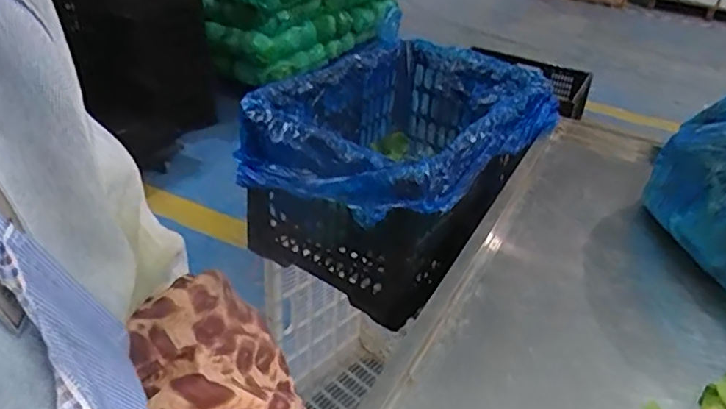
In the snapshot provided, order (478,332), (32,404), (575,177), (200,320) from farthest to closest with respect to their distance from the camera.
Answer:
(575,177)
(478,332)
(200,320)
(32,404)

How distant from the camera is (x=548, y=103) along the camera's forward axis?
96.3 cm

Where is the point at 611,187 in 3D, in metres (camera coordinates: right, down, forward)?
(0.367, -0.026, 0.859)

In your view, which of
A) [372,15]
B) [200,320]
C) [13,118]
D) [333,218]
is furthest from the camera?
[372,15]

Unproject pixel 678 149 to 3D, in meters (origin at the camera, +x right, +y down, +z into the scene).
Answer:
(0.406, -0.070, 0.743)

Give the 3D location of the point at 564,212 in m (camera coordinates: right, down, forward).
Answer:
(0.277, 0.011, 0.800)

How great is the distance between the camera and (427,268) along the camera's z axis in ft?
3.33

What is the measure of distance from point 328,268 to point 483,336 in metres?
0.44

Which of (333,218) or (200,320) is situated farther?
(333,218)

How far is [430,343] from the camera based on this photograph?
0.59m

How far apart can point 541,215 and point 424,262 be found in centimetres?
28.0

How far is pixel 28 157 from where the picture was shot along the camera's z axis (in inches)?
8.79

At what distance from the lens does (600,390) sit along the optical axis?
0.56 metres

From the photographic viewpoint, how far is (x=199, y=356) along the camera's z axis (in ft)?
1.01

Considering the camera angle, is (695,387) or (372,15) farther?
(372,15)

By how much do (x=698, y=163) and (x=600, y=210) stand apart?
149 millimetres

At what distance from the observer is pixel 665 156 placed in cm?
77.0

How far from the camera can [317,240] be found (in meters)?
1.00

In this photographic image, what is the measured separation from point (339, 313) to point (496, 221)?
819 mm

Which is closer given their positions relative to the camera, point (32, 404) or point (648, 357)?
point (32, 404)

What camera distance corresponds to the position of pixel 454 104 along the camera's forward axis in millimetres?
1167

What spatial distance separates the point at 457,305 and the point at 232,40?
2.09 metres

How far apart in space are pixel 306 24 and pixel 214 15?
38.7 cm
